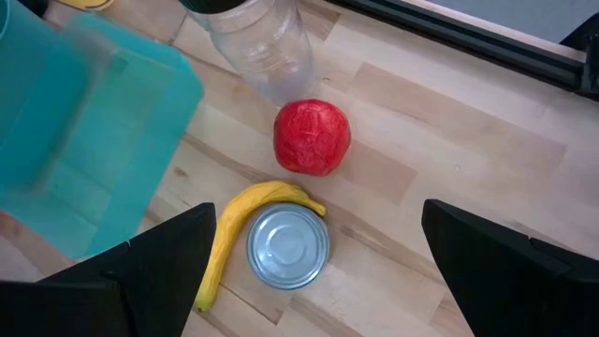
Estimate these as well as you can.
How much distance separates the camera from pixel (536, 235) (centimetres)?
28.8 cm
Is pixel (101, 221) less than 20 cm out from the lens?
no
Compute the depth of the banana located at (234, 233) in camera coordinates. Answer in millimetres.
333 mm
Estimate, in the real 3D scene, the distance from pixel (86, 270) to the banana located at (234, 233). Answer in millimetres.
279 mm
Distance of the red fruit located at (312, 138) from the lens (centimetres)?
27.6 cm
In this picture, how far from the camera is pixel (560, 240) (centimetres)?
28.3 cm
